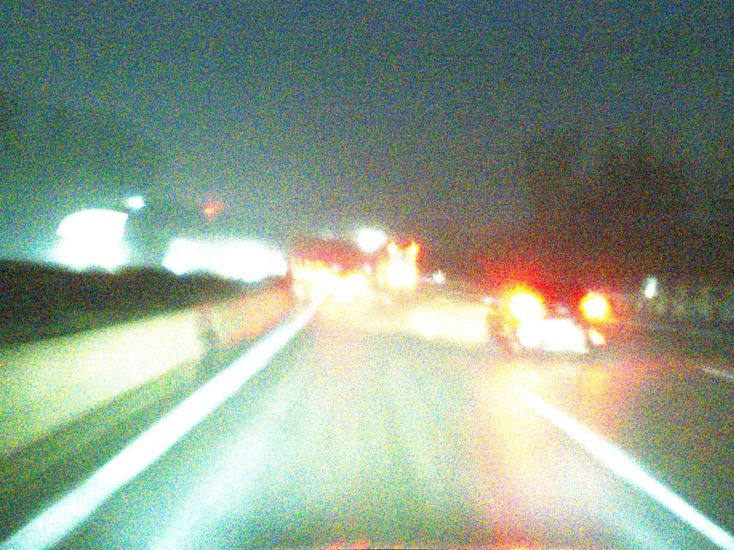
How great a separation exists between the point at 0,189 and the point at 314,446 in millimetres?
67216

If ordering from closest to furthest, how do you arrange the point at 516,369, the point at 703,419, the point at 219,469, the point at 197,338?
the point at 219,469 < the point at 703,419 < the point at 516,369 < the point at 197,338

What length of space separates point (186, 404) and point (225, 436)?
1723mm

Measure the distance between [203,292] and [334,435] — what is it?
32.0 ft

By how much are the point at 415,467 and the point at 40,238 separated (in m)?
72.8

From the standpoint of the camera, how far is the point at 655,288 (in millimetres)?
32888

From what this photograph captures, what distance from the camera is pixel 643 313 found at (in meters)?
12.3

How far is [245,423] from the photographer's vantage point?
7.48 meters

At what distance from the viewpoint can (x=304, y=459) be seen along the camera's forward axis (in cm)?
601

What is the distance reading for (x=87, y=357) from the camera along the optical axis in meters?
8.39

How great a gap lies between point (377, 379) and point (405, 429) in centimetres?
346

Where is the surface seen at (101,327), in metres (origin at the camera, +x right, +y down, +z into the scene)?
(-3.20, 0.61, 9.02)

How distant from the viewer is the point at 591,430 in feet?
23.5

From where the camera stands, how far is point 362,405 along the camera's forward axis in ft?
27.5

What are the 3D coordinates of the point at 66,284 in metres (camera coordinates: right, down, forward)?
(-4.34, 0.13, 10.80)

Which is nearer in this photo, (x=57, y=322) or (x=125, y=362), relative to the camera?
(x=57, y=322)

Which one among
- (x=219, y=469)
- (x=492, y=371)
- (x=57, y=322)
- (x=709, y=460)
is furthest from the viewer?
(x=492, y=371)

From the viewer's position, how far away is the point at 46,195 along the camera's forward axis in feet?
232

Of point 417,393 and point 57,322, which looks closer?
point 57,322

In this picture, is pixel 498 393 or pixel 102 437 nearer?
pixel 102 437

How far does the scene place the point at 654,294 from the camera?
32879 millimetres

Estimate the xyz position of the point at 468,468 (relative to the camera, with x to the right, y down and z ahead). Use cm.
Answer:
(79, 143, 573)

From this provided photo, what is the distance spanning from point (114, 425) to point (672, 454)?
5.12 m
